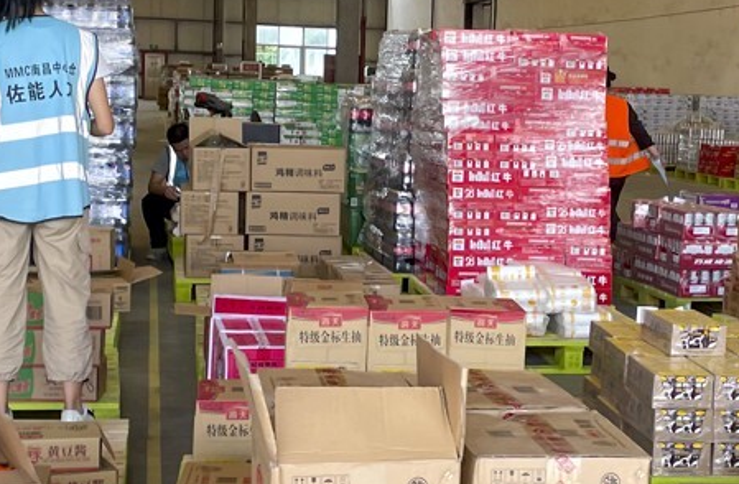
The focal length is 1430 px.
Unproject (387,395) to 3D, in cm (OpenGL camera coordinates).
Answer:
(3, -29, -264)

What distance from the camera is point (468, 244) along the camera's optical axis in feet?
26.2

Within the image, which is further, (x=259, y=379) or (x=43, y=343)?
(x=43, y=343)

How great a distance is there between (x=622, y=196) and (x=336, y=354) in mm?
12023

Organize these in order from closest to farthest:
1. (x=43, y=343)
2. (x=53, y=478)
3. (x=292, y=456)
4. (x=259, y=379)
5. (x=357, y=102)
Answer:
(x=292, y=456) < (x=259, y=379) < (x=53, y=478) < (x=43, y=343) < (x=357, y=102)

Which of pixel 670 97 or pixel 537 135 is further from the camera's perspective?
pixel 670 97

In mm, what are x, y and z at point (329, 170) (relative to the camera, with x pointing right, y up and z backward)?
(-244, 439, -8866)

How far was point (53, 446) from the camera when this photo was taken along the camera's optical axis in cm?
425

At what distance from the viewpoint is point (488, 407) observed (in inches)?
127

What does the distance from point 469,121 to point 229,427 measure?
12.7 ft

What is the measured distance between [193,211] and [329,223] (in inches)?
33.4

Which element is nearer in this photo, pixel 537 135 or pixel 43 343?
pixel 43 343

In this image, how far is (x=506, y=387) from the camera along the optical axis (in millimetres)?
3567

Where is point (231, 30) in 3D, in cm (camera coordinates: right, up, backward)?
(-381, 580, -3980)

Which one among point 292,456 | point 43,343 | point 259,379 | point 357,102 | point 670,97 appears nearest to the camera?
point 292,456

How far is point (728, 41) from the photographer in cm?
1991

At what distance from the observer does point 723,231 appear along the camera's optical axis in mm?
8619

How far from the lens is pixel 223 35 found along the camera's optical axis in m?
39.6

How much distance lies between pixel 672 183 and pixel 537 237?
11720mm

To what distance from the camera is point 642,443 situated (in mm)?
4997

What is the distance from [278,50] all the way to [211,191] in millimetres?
32543

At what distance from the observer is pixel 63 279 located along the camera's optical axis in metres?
4.84

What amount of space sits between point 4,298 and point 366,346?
1.28 meters
